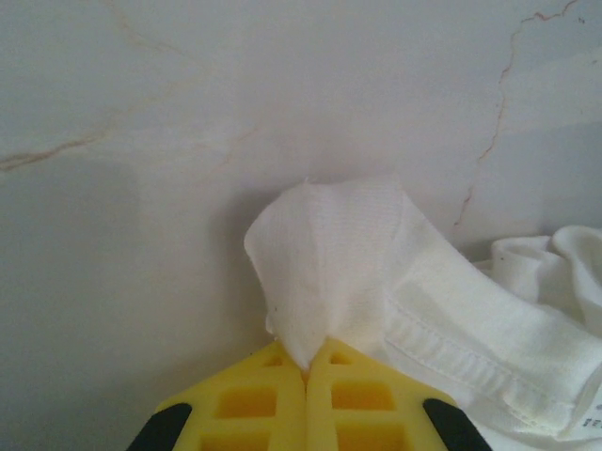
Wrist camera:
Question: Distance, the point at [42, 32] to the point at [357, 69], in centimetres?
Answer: 7.3 cm.

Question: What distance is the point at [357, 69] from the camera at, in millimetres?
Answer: 103 mm.

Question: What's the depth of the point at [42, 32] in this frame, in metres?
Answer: 0.065 m.

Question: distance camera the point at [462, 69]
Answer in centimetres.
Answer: 12.7 cm.

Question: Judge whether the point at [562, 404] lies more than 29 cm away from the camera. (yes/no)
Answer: No.

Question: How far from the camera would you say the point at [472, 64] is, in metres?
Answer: 0.130 m.

